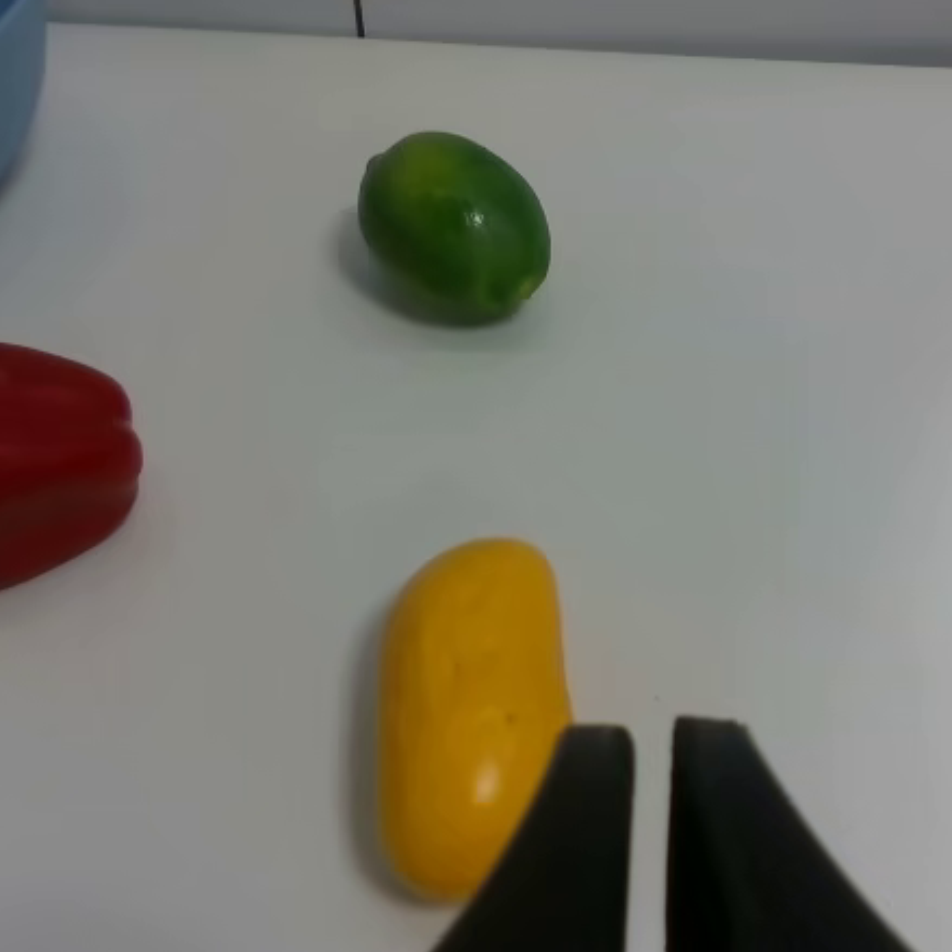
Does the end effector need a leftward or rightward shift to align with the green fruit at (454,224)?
left
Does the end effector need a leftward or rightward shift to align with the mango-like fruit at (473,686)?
left
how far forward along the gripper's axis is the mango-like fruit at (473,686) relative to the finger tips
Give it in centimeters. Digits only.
23.0
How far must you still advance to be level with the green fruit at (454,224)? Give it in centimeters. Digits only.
40.8
